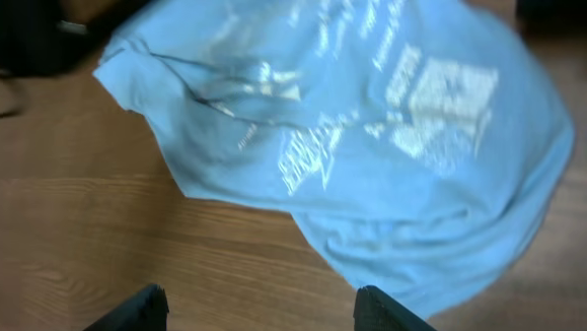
Along the gripper's axis, how far is the fabric at (362, 115) ahead of the jaws?
About 20.6 cm.
Gripper-to-fabric at (362, 115) alignment offset, please.
Right: 8.6 cm / up: 0.6 cm.
